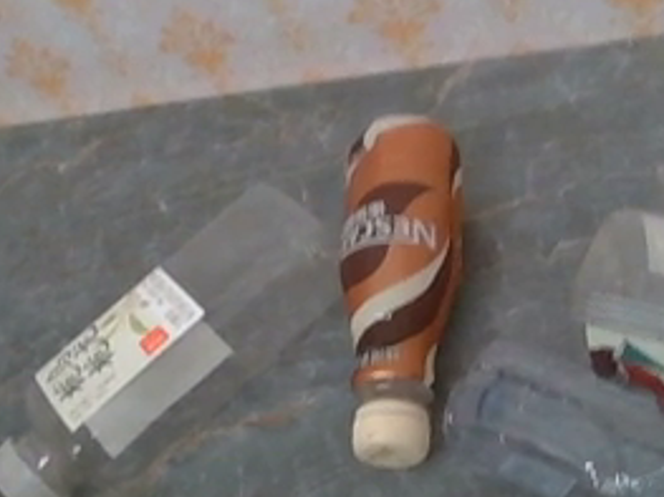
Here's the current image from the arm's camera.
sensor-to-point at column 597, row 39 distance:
0.561 m
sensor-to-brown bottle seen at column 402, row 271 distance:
0.430 m
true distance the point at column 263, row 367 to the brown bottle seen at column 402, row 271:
0.100 m
